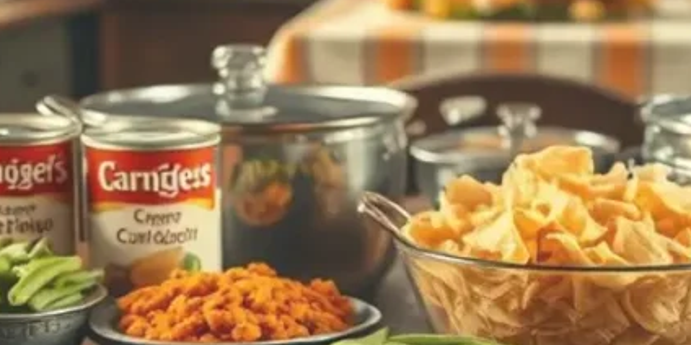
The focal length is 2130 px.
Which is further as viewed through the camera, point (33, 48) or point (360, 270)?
point (33, 48)

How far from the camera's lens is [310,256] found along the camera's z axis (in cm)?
177

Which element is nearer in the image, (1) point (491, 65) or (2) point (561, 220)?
(2) point (561, 220)

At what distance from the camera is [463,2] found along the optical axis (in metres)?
4.33

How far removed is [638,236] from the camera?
1407 mm

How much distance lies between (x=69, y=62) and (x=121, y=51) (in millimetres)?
329

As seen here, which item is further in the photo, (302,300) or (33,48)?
(33,48)

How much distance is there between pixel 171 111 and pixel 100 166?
21 cm

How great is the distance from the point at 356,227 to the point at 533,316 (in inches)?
15.0

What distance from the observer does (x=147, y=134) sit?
5.27ft

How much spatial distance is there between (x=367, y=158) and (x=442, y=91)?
0.84 m

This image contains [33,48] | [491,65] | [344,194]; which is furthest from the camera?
[33,48]

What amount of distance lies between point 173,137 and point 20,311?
0.18 meters

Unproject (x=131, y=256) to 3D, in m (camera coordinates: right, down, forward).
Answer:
(-0.16, 0.06, 1.61)

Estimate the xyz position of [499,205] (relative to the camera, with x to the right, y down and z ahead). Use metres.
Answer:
(0.11, 0.02, 1.49)

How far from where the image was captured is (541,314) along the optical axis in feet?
4.64

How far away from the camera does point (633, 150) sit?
2.04m

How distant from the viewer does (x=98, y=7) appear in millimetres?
6104

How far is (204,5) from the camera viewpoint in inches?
243

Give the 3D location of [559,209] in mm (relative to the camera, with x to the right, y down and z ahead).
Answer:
(144, 25, 1435)

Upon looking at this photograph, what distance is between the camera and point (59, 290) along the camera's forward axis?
1.51 metres

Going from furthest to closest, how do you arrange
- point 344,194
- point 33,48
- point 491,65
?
1. point 33,48
2. point 491,65
3. point 344,194

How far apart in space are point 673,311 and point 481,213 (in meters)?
0.16
